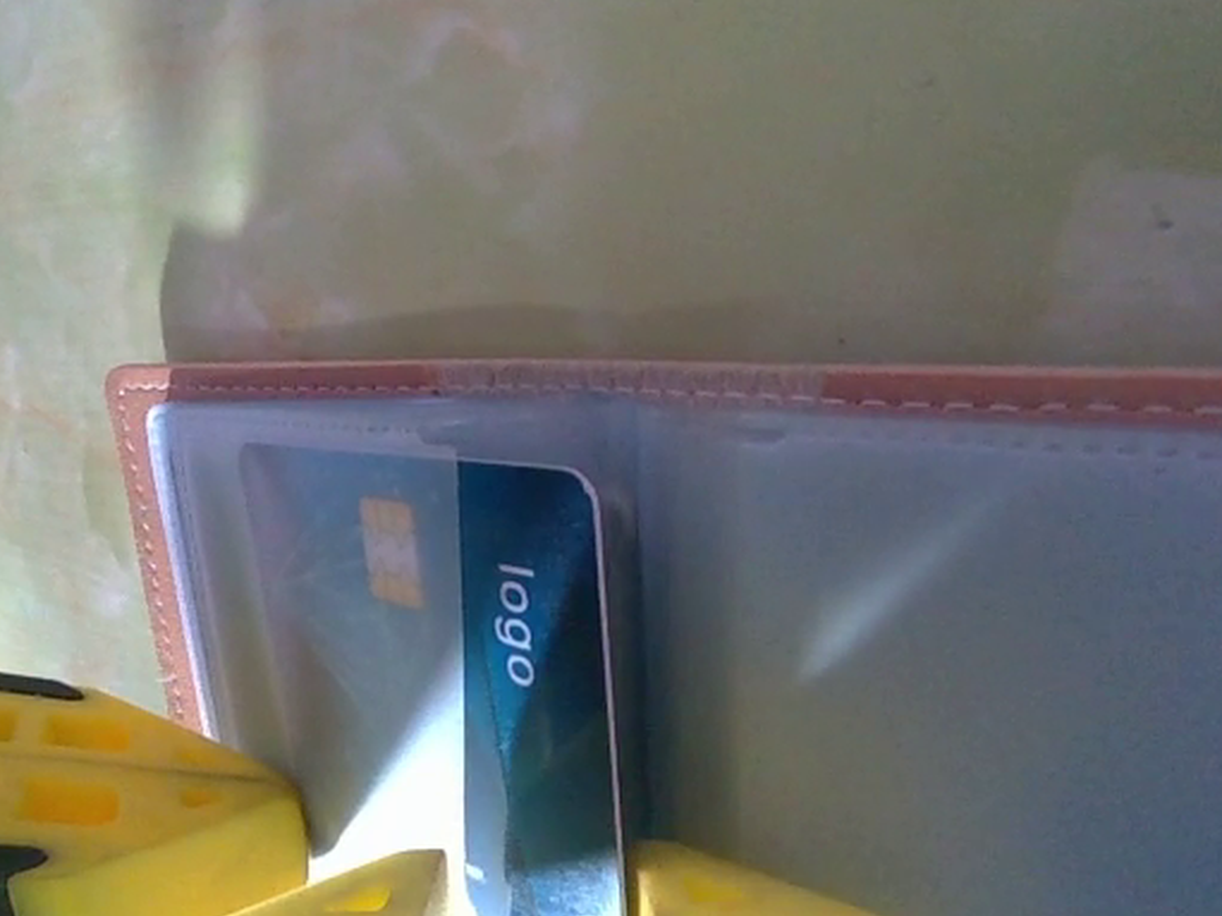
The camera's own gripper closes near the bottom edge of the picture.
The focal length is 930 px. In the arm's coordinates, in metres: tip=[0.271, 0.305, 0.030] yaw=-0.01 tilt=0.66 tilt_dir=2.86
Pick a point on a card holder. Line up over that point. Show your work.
Card holder: at (945, 620)
Where the gripper would land: (557, 870)
Error right in the picture ≈ 0.033 m
Error up in the picture ≈ 0.031 m
Picture right, in the arm's axes = (cos(yaw), sin(yaw)) = (cos(-0.01), sin(-0.01)) = (1.000, -0.010)
Picture up, in the arm's axes = (-sin(yaw), cos(yaw)) = (0.010, 1.000)
Move = error right · picture right + error up · picture up = 0.033 · (1.000, -0.010) + 0.031 · (0.010, 1.000) = (0.033, 0.031) m
Goal = tip + move = (0.271, 0.305) + (0.033, 0.031) = (0.304, 0.336) m
Length of the move = √(0.033² + 0.031²) = 0.045 m
Lined up already (within 0.02 m)? 0.045 ≥ 0.02, so no
